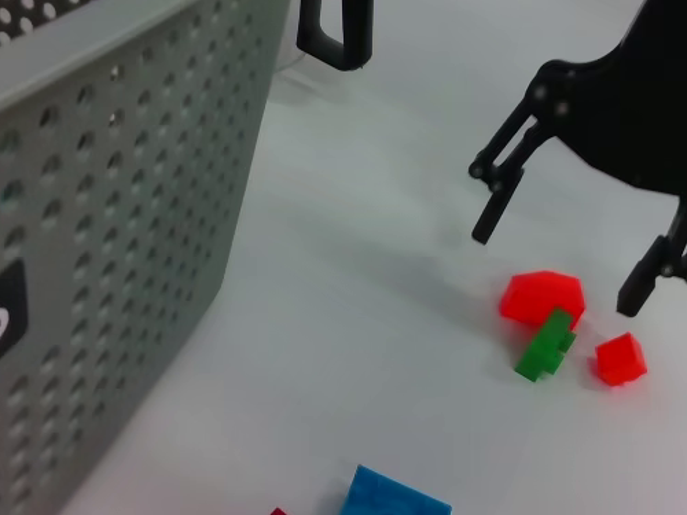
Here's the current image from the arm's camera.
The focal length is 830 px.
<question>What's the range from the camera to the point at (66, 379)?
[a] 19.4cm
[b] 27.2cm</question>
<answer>[a]</answer>
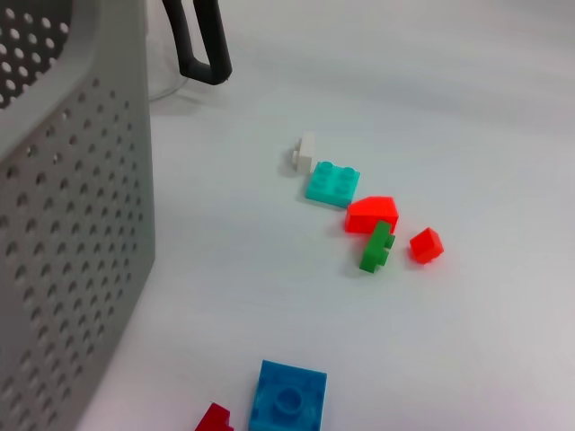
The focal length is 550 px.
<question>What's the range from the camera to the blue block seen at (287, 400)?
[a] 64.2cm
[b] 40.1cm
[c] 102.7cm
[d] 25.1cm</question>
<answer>[d]</answer>
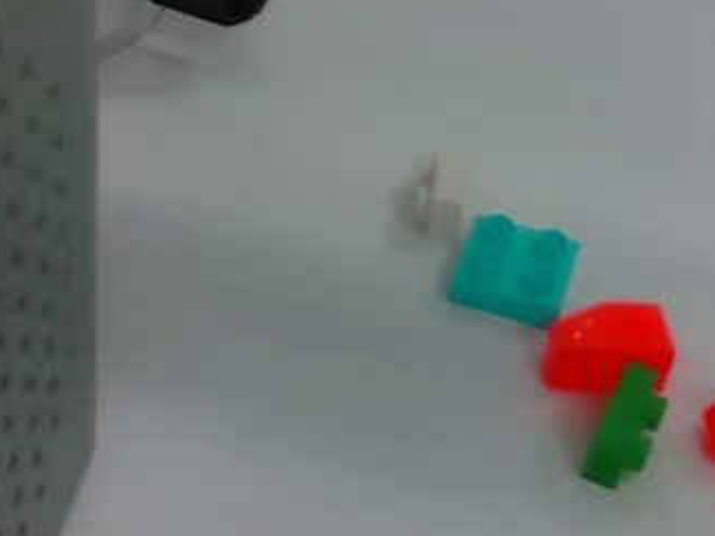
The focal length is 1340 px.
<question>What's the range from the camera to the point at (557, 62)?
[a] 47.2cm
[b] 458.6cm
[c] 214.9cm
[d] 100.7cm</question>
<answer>[a]</answer>
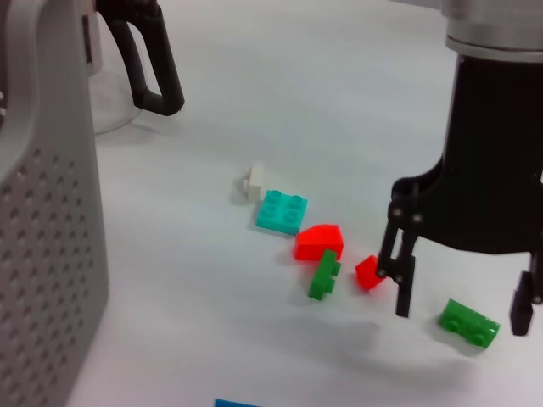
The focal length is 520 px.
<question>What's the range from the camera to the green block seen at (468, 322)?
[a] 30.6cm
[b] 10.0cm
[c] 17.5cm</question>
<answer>[a]</answer>
